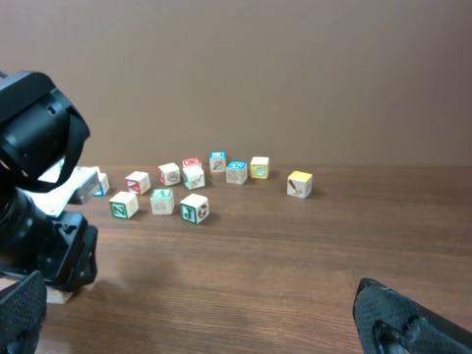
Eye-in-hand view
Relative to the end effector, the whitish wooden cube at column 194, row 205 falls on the left.
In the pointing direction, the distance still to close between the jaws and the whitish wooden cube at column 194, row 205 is 32.6 centimeters.
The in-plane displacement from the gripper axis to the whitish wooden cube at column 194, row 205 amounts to 1.1 centimeters left and 15.6 centimeters down.
